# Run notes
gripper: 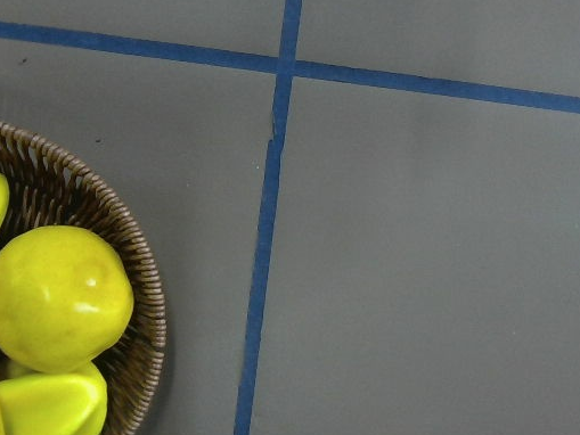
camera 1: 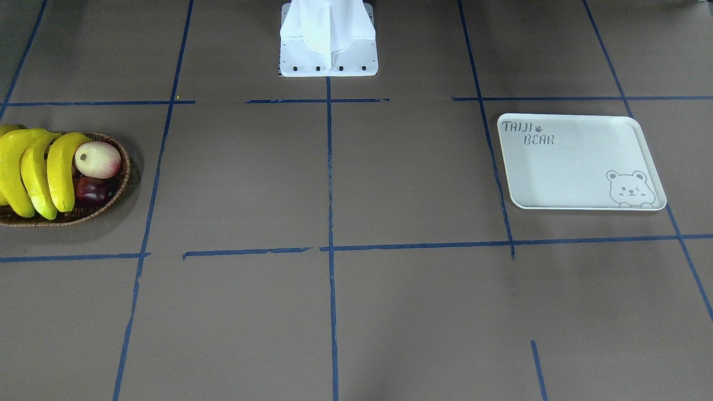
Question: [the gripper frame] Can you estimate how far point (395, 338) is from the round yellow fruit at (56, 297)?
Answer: 20.6 centimetres.

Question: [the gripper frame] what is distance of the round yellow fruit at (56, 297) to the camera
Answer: 26.1 centimetres.

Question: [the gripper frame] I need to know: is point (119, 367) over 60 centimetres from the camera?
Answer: No.

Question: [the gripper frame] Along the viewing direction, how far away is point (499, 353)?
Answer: 34.9 centimetres.

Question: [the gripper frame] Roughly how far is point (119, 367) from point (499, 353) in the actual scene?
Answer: 24.3 centimetres.

